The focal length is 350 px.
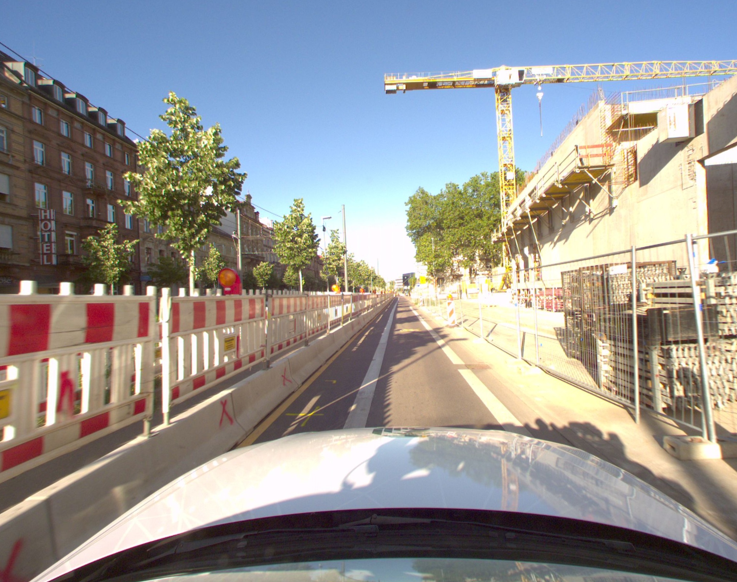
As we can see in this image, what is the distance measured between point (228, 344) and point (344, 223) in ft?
99.2

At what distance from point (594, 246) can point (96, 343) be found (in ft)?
73.6

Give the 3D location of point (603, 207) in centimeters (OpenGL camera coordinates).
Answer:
(1259, 441, -1791)

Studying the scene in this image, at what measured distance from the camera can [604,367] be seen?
503cm

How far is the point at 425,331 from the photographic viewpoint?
1409cm

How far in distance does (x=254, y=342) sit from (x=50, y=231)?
35.8 metres

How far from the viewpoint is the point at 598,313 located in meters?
4.82

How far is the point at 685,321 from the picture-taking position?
12.9 feet

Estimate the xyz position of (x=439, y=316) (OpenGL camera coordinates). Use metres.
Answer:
(4.77, -1.66, -23.02)

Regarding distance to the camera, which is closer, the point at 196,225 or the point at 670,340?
the point at 670,340

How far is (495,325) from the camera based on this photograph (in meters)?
14.8

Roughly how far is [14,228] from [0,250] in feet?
6.67

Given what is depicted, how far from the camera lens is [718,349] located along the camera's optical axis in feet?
12.4

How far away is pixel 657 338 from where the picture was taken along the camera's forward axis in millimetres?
3892

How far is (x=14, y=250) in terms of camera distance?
1176 inches

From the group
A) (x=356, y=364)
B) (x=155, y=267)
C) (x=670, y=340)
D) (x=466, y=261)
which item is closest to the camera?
(x=670, y=340)

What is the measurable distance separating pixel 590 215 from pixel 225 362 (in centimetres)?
2184

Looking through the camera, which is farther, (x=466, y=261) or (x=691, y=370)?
(x=466, y=261)

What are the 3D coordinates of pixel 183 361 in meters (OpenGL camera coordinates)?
(-1.59, -0.61, -3.21)

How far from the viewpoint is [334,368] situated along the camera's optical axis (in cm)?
757

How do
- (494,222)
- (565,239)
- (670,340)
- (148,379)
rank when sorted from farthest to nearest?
1. (494,222)
2. (565,239)
3. (670,340)
4. (148,379)

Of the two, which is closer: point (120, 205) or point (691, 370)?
point (691, 370)

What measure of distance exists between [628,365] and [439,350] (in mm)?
5299
